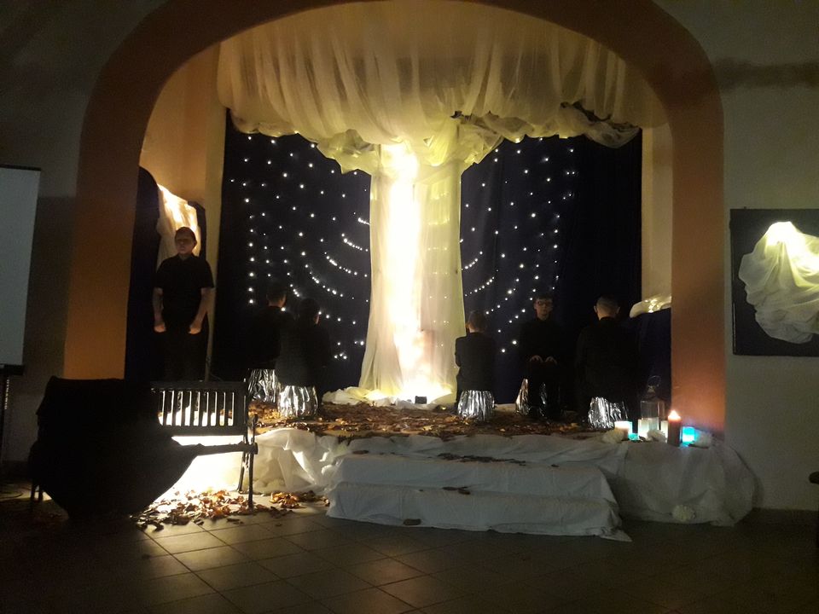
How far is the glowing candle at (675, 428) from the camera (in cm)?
461.4
